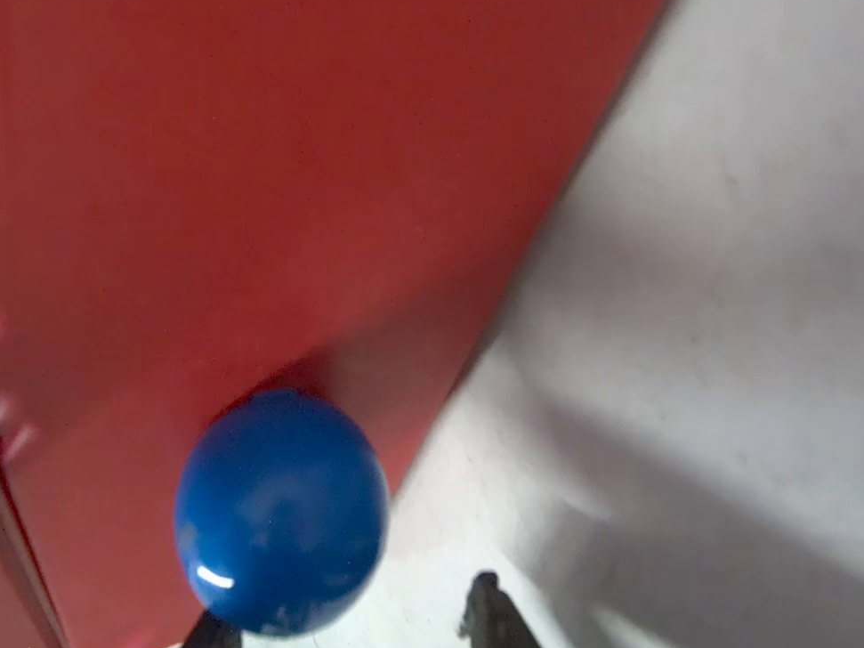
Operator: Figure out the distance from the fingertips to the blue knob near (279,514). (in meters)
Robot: ~0.032 meters
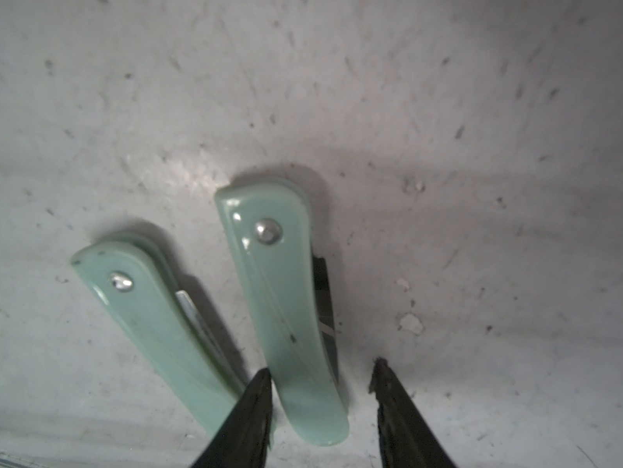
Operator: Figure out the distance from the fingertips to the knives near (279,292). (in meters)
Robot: ~0.044 meters
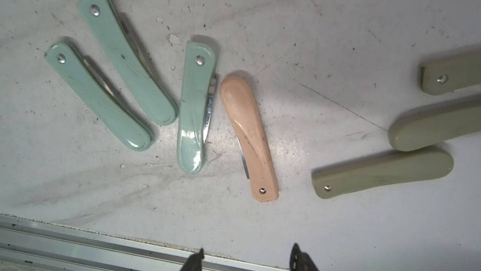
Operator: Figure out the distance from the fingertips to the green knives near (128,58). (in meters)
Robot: ~0.153 meters
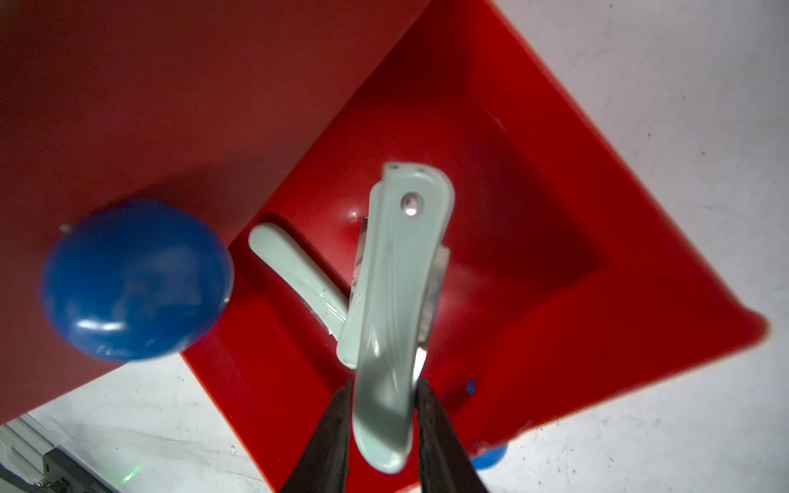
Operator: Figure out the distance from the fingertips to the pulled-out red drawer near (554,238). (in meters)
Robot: ~0.103 meters
